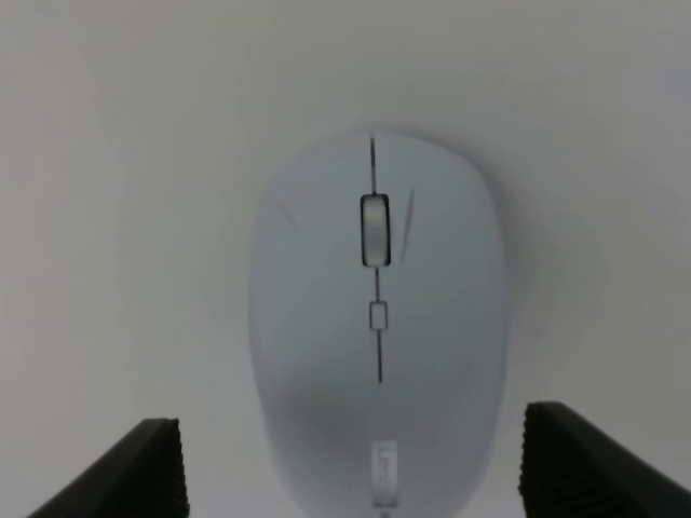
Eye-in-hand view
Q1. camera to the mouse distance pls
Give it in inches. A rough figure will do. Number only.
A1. 5

